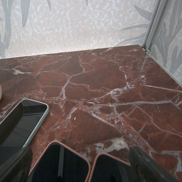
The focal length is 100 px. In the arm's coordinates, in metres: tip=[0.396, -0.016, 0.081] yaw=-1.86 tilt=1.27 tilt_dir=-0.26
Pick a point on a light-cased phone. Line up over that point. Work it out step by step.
Light-cased phone: at (32, 119)
Going straight down, the gripper lands at: (85, 169)
Gap right in the image ≈ -0.103 m
Gap up in the image ≈ 0.077 m
Image right, in the arm's axes = (cos(yaw), sin(yaw)) = (cos(-1.86), sin(-1.86)) = (-0.285, -0.958)
Image up, in the arm's axes = (-sin(yaw), cos(yaw)) = (0.958, -0.285)
Move = gap right × image right + gap up × image up = -0.103 × (-0.285, -0.958) + 0.077 × (0.958, -0.285) = (0.103, 0.077) m
Goal = tip + move = (0.396, -0.016) + (0.103, 0.077) = (0.499, 0.061) m
Length of the move = √(0.103² + 0.077²) = 0.129 m
Already lined up (within 0.02 m)? 0.129 ≥ 0.02, so no
